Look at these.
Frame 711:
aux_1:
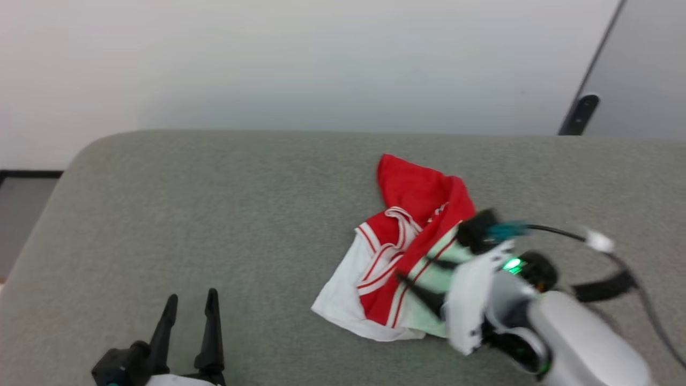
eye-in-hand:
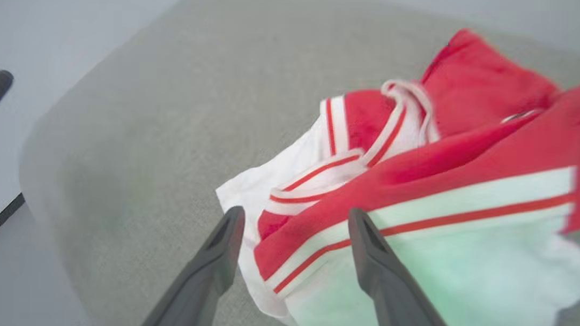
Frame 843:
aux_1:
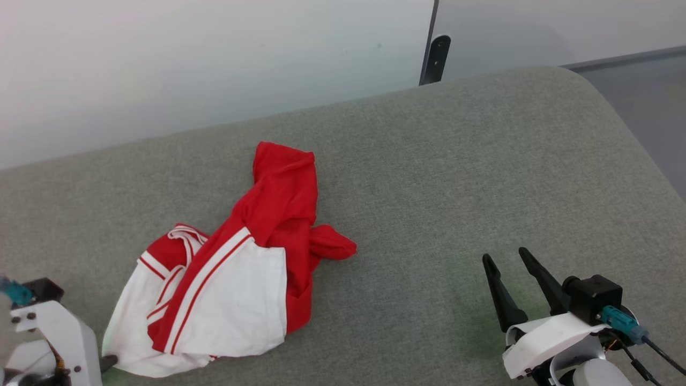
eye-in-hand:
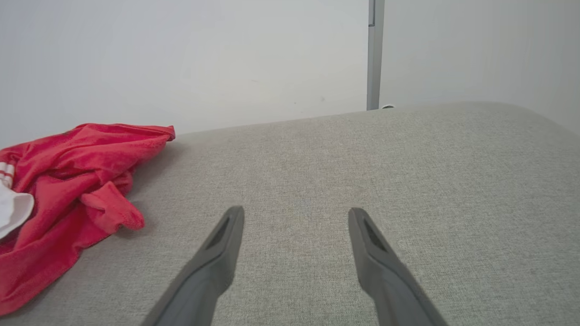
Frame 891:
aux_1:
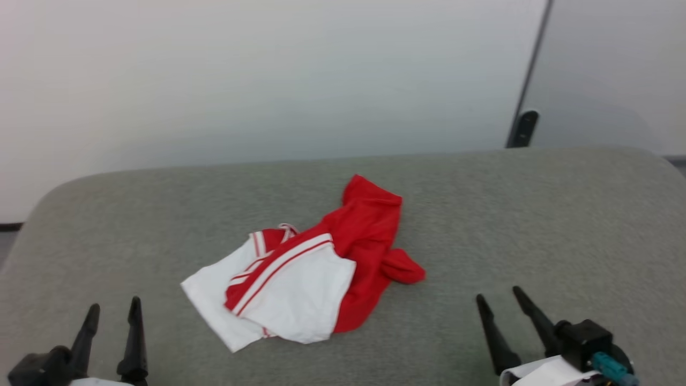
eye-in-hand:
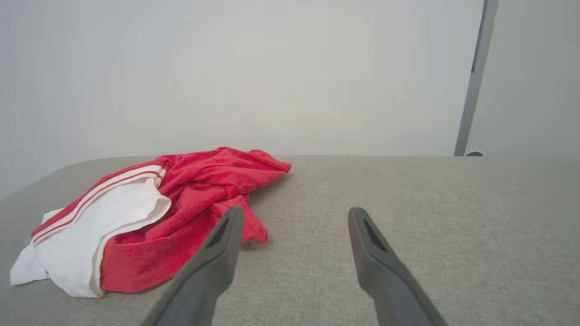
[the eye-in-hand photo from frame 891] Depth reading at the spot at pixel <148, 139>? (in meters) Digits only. 0.795
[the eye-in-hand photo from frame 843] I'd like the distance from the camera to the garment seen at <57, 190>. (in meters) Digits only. 0.220
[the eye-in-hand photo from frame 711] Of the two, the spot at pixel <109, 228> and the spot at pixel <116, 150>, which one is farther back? spot at pixel <116, 150>
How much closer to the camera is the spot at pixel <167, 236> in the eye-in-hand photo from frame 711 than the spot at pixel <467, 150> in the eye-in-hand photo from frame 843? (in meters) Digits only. 0.061
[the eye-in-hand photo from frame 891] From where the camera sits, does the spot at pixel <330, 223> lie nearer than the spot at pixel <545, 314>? no
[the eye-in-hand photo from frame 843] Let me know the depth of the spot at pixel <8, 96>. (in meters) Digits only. 0.617
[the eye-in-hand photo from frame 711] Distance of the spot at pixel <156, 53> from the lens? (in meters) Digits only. 0.379
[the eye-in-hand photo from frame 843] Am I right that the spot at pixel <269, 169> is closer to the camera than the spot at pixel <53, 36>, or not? yes
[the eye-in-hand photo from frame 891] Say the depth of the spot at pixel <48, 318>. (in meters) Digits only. 0.218
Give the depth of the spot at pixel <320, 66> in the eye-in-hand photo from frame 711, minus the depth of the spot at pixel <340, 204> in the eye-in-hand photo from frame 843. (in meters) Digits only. 0.058
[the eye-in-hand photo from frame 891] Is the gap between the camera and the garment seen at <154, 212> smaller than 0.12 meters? no
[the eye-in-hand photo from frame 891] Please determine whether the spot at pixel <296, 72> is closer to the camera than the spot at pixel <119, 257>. no
